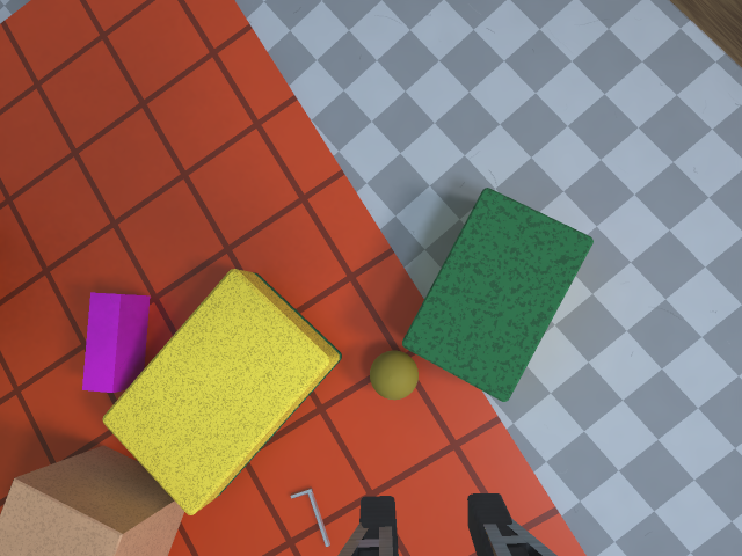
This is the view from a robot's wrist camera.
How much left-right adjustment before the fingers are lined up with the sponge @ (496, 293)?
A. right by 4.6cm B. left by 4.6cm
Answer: A
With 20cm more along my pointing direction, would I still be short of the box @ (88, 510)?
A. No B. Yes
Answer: A
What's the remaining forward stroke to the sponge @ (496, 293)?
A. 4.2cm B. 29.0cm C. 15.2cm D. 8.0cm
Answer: C
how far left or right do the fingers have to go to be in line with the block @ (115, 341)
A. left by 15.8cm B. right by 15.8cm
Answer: A
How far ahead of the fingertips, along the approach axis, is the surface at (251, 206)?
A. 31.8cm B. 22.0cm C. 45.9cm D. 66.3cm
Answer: B
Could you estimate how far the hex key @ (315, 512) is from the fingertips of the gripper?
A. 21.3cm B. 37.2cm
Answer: A
